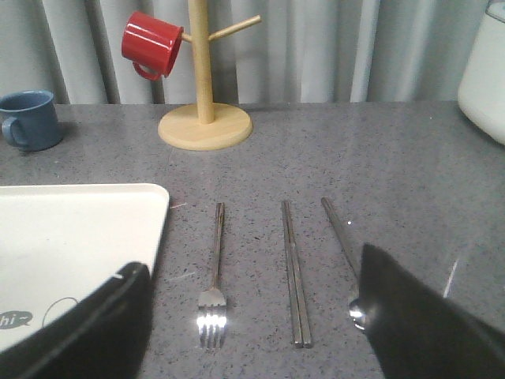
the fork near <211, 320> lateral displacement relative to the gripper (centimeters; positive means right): -3.7
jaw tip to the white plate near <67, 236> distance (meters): 0.359
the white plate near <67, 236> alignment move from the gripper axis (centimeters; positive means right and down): -19.9, 13.1
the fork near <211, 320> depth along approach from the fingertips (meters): 0.170
